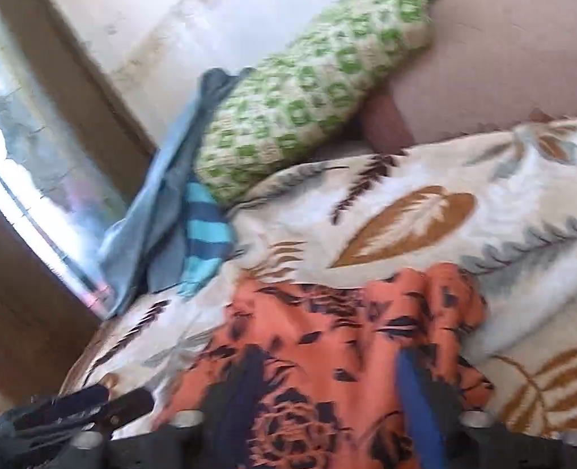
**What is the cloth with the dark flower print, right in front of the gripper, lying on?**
A leaf-patterned bed cover

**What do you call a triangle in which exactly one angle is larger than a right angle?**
It is called an obtuse triangle.

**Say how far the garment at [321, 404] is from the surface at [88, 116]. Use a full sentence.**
The surface at [88, 116] lies at a distance from the garment at [321, 404] of about 125.5 centimeters.

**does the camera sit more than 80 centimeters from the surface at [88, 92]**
Yes

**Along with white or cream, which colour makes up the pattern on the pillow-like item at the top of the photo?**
Green

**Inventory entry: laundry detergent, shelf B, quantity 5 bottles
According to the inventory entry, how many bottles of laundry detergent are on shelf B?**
There are 5 bottles of laundry detergent on shelf B.

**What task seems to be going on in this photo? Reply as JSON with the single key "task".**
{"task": "handling or folding clothes"}

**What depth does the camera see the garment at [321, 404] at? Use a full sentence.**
The range from the camera to the garment at [321, 404] is 18.2 centimeters.

